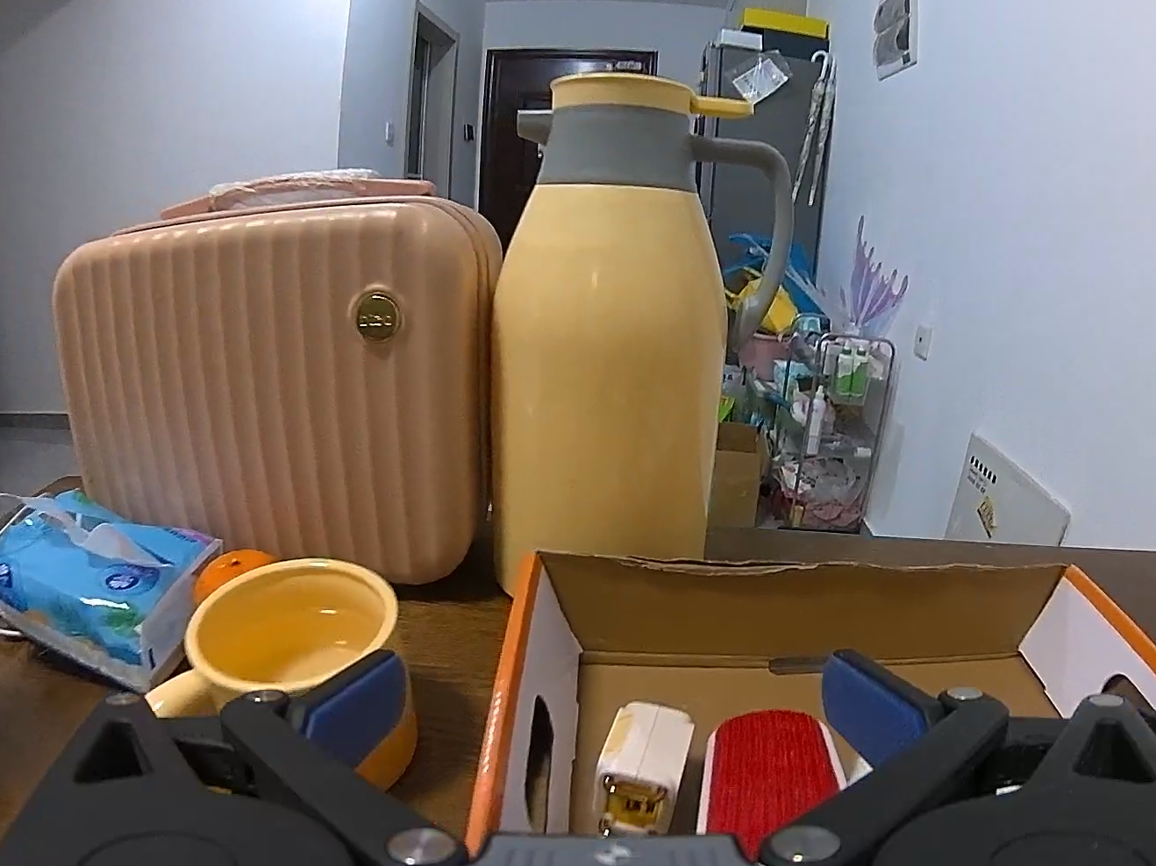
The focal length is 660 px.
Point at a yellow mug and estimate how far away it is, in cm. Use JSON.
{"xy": [303, 644], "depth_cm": 29.2}
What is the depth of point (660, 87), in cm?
29.9
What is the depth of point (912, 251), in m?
1.71
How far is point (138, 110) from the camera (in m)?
1.98
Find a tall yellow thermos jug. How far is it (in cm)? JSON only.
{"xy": [610, 329], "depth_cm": 33.1}
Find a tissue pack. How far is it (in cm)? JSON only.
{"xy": [99, 586], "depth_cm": 26.8}
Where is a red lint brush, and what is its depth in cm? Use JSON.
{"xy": [770, 771], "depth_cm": 22.8}
